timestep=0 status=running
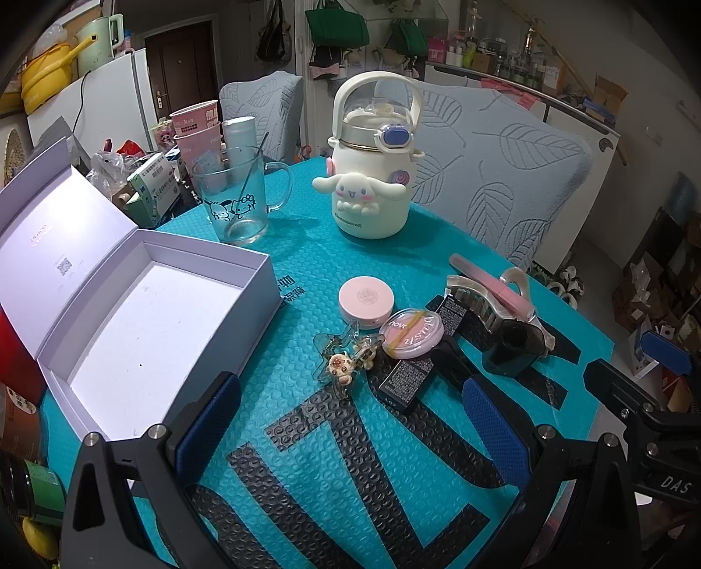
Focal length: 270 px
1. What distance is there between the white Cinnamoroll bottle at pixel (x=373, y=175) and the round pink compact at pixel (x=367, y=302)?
Around 12.7 cm
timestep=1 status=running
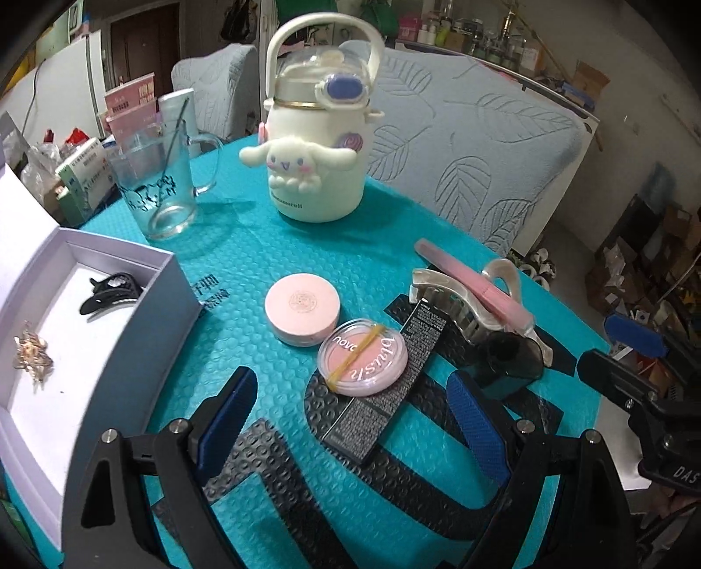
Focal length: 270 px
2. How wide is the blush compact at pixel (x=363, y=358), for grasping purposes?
Around 5.2 cm
